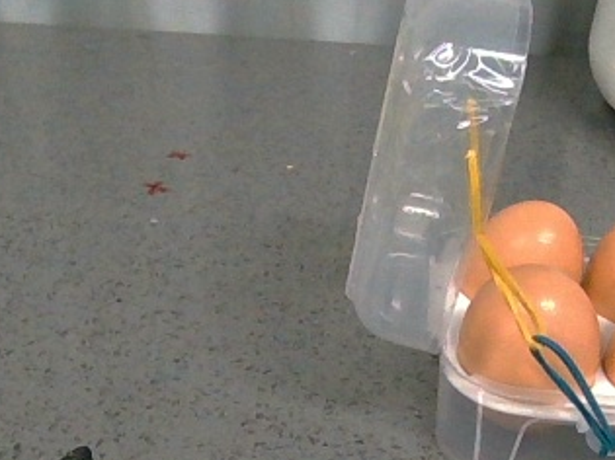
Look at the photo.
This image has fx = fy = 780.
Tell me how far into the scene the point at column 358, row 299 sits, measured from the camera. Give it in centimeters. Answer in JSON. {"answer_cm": 23.0}
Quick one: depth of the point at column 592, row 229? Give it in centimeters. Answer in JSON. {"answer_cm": 38.6}
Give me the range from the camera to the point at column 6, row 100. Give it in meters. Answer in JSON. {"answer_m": 0.539}
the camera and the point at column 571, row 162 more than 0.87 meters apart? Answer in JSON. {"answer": false}
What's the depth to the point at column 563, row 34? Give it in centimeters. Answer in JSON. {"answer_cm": 69.5}
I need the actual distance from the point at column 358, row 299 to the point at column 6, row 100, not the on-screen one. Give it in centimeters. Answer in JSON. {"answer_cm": 39.0}
